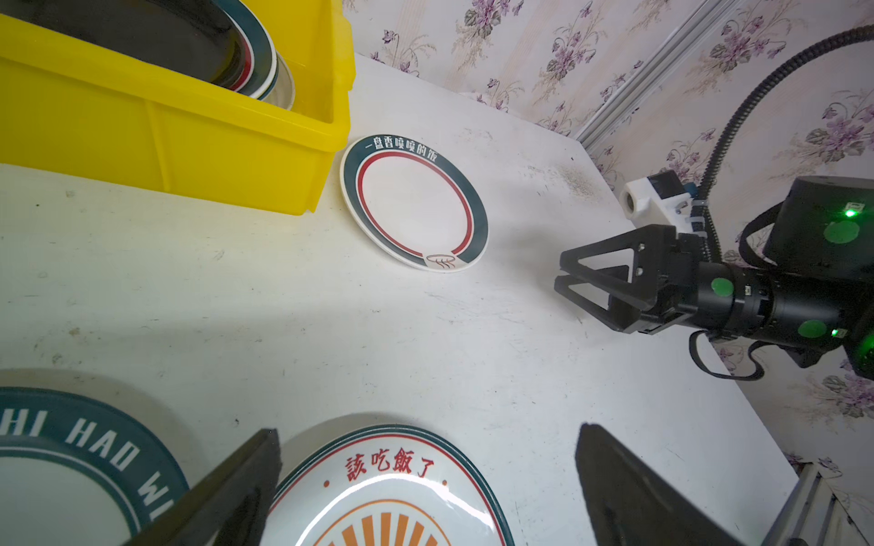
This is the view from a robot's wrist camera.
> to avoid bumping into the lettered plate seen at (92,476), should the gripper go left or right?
Right.
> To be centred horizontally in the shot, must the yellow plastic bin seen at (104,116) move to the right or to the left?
Right.
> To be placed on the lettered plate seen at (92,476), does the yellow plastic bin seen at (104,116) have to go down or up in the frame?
Down.
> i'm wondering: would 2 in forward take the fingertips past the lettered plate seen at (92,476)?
Yes.
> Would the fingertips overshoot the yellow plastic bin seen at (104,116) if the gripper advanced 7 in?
Yes.
